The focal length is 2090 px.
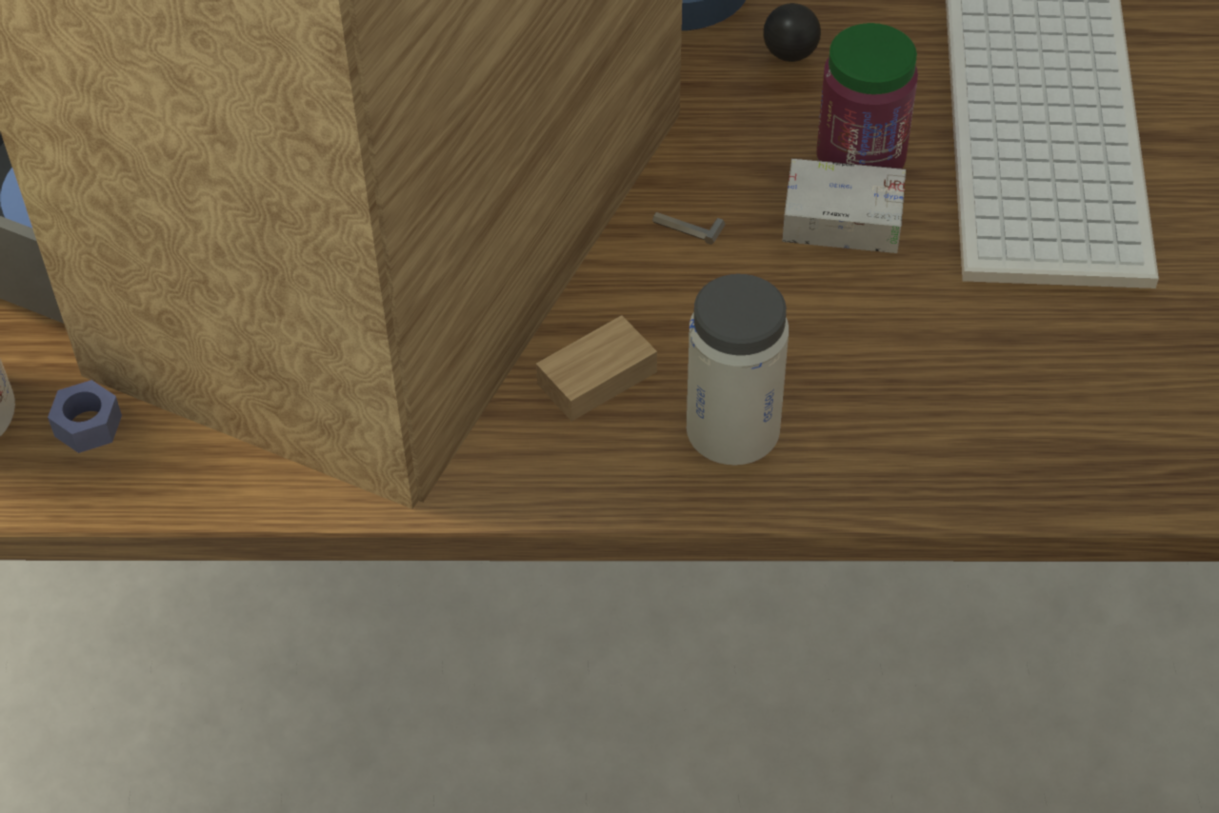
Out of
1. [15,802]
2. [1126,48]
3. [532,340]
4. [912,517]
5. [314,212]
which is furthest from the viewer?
[15,802]

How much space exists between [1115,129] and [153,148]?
702 mm

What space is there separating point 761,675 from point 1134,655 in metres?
0.42

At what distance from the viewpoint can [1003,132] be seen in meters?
1.49

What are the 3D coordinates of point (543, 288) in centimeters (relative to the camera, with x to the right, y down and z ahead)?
(-4.4, -7.8, 138.3)

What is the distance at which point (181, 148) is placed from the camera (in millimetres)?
1134

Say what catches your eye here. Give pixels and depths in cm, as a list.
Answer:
- block (596, 367): 135.2 cm
- ball (791, 32): 152.8 cm

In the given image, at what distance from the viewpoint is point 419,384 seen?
1.24 meters

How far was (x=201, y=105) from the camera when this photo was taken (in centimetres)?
109.6

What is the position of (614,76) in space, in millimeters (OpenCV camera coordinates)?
(3, -216, 1368)

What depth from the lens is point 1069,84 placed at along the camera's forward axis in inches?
59.92

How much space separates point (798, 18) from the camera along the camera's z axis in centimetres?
152.8

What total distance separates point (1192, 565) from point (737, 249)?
1169mm

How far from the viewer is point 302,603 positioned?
7.855 feet

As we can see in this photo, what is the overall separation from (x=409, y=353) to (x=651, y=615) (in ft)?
3.98

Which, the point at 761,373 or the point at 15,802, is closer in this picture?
the point at 761,373

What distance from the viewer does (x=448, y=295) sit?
48.49 inches

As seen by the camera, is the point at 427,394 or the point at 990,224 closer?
the point at 427,394
